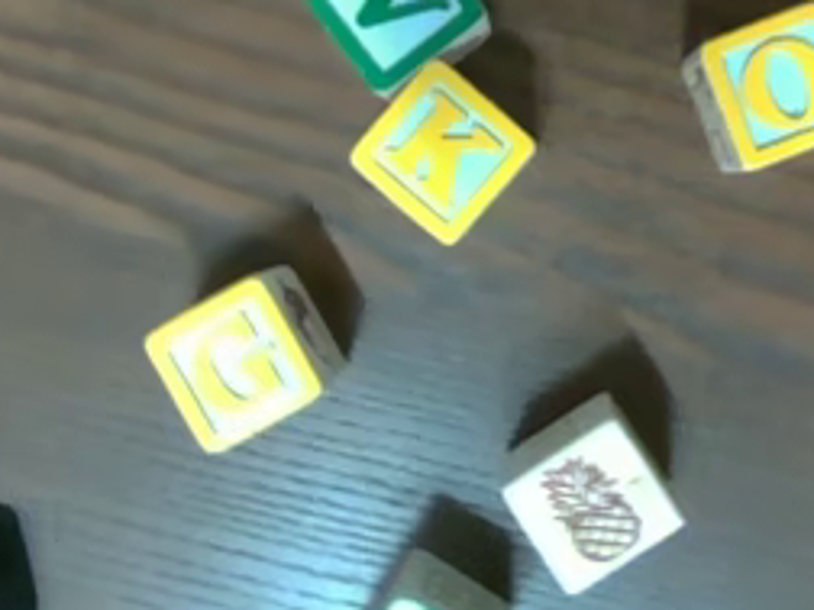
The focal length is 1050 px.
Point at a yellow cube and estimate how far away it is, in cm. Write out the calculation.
Location: (444, 150)
Edges: (391, 107), (495, 199)
Size in the image = √((495 − 391)² + (199 − 107)²) = 139 px
Physical size ≈ 3.0 cm
Depth = focal length × physical size / size in the image = 1050 × 3.0 / 139 = 22.7 cm
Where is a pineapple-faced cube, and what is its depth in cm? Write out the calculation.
Location: (589, 498)
Edges: (529, 533), (648, 456)
Size in the image = √((648 − 529)² + (533 − 456)²) = 142 px
Physical size ≈ 3.1 cm
Depth = focal length × physical size / size in the image = 1050 × 3.1 / 142 = 22.9 cm
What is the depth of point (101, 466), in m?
0.26
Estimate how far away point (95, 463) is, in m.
0.26
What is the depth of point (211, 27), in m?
0.26
